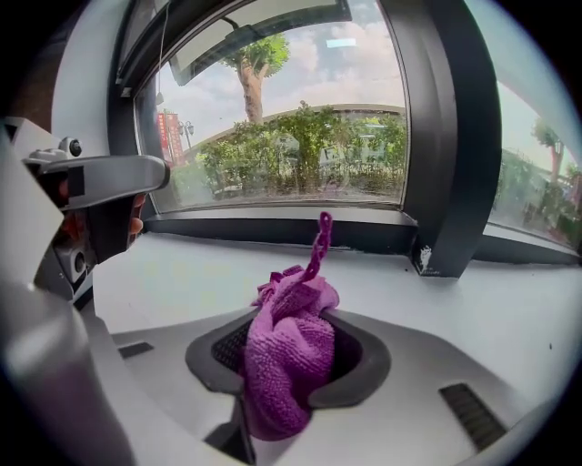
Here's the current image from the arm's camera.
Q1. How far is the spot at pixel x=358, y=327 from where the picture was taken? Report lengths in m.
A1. About 0.063 meters.

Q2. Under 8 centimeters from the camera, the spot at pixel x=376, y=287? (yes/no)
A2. No.

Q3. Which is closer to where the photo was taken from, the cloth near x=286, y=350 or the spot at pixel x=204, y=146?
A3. The cloth near x=286, y=350.

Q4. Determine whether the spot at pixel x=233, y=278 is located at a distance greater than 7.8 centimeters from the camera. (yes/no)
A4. Yes.

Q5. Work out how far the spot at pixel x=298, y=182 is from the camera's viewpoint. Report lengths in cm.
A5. About 26.6 centimeters.

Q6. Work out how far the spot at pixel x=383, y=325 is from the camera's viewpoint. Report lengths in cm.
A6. About 6.2 centimeters.

